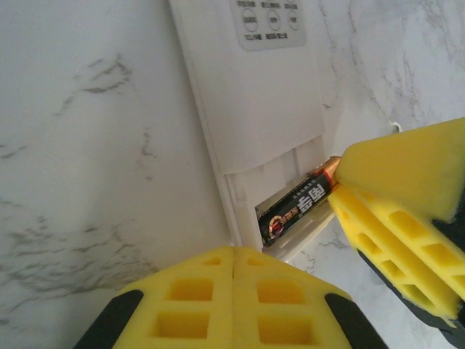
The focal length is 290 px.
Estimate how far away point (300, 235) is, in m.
0.109
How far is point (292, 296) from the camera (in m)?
0.069
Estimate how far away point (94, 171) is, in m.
0.069
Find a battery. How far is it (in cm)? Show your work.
Location: (317, 185)
Edge pixels: (292, 188), (309, 210)
Apparent span = sqrt((309 - 292)^2 + (210 - 188)^2) = 28 px
Real span: about 1.0 cm
Depth = focal length * real span / apparent span = 290 * 1.0 / 28 = 10.4 cm
